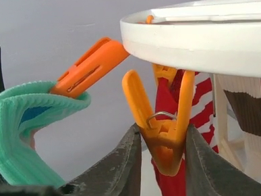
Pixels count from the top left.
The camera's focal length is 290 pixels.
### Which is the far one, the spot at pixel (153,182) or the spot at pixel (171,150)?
The spot at pixel (153,182).

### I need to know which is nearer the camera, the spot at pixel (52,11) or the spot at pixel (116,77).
The spot at pixel (52,11).

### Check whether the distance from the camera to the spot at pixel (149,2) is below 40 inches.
Yep.

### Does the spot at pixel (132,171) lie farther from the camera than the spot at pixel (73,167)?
Nope.

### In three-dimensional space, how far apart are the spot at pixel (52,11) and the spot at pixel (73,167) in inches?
15.0 inches.

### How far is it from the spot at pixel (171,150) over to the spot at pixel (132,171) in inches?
1.7 inches.

